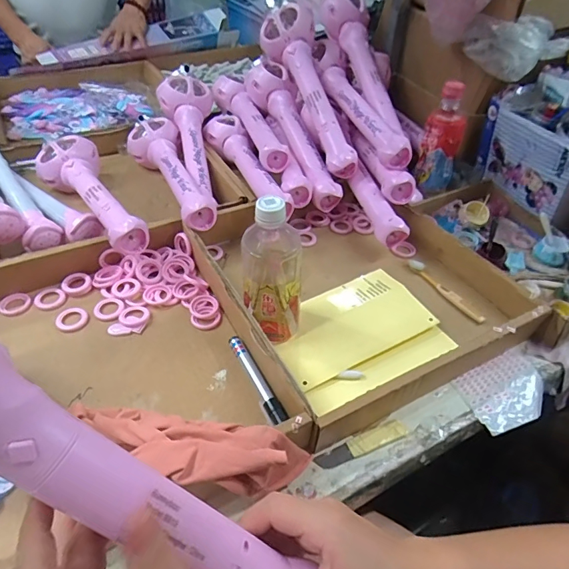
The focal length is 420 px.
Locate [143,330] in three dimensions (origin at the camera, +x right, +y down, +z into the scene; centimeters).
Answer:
(-17.7, 5.8, 53.4)

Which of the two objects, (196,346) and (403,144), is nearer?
(196,346)

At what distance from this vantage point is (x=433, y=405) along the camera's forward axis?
1.581ft

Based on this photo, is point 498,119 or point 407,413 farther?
point 498,119

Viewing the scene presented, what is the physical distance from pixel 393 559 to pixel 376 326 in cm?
30.4

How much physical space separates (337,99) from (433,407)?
1.759ft

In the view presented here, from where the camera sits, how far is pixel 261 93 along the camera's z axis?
2.539ft

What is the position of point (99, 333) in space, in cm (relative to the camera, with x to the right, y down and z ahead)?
(-23.0, 6.1, 52.6)

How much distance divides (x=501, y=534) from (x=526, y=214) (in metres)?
0.538

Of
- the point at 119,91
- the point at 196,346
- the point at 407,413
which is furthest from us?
the point at 119,91

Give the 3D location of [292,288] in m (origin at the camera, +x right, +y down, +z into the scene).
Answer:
(0.009, 0.004, 0.472)

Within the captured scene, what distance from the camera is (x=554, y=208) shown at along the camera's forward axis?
2.149 feet

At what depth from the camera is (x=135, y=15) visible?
3.421ft

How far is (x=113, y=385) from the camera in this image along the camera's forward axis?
1.568 ft

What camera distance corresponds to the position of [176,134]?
2.549 feet

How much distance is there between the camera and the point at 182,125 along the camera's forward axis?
0.772m

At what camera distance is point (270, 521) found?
26.3 centimetres

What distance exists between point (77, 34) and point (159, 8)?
890 mm

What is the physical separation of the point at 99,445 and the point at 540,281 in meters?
0.623

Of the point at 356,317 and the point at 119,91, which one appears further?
the point at 119,91

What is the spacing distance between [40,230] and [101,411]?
304 millimetres

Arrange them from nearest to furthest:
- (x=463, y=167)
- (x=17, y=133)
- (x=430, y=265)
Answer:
(x=430, y=265), (x=463, y=167), (x=17, y=133)

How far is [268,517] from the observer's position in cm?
26.5
